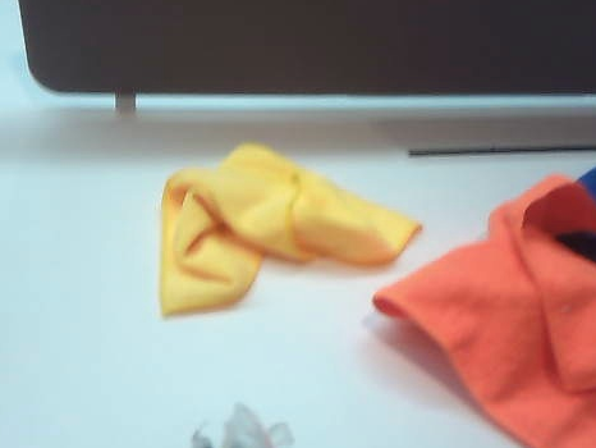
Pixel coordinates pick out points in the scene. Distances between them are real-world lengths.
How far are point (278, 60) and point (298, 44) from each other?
0.101ft

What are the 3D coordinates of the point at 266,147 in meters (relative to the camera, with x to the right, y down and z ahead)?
(-0.036, -0.087, 0.664)

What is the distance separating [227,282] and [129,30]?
34.5cm

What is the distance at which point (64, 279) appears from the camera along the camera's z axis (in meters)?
0.44

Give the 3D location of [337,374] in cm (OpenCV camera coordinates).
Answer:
(2.7, 10.4, 39.8)

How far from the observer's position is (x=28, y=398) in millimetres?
348

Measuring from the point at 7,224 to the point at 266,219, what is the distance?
22.0 centimetres

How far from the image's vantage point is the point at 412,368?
1.352ft

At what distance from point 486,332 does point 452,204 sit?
0.777ft

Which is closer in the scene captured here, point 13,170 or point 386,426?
point 386,426

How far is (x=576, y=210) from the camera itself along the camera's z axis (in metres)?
0.49

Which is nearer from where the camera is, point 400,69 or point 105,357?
point 105,357

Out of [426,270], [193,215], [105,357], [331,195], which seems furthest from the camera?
[331,195]

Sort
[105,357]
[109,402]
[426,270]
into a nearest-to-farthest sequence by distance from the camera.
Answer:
[109,402] < [105,357] < [426,270]

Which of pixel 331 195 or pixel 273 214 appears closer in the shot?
pixel 273 214

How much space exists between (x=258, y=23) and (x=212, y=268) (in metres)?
0.34

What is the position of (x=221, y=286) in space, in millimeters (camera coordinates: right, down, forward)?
(-58, 47, 439)

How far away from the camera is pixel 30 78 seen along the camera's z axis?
0.73 meters

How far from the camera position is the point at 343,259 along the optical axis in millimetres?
500

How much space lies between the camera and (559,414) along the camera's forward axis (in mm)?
379

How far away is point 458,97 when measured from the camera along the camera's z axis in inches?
32.61

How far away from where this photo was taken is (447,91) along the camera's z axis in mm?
805

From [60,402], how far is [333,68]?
0.53m
